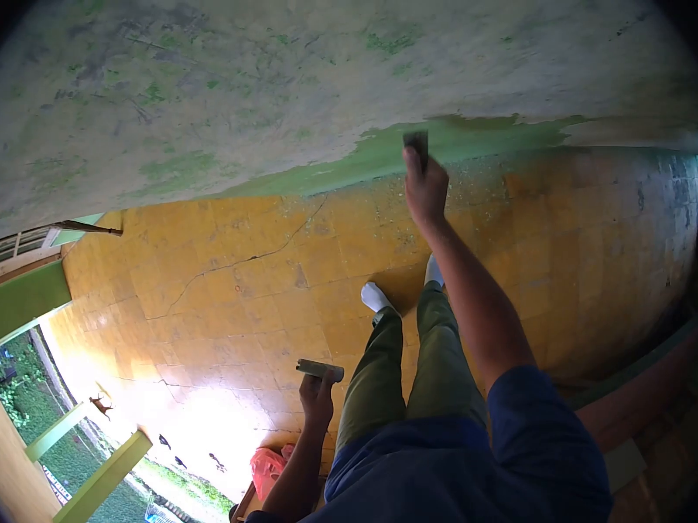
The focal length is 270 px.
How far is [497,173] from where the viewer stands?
98.9 centimetres

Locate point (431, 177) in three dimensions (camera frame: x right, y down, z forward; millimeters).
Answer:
(123, -127, 375)

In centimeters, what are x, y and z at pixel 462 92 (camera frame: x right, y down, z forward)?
(13.7, -20.4, 25.4)

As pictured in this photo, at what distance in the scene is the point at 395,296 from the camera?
1.190 metres

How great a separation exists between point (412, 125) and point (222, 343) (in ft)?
5.061

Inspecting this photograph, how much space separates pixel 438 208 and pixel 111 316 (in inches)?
103.66

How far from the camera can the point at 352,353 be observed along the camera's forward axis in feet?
4.355

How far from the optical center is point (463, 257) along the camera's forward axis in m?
0.354

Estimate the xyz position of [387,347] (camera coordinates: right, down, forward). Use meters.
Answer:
(0.143, 0.317, 0.946)

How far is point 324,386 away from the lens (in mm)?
461

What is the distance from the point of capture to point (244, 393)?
5.026ft

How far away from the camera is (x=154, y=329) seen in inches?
60.59

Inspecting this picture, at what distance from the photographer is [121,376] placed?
181.7 cm

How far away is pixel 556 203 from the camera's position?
93.9 centimetres
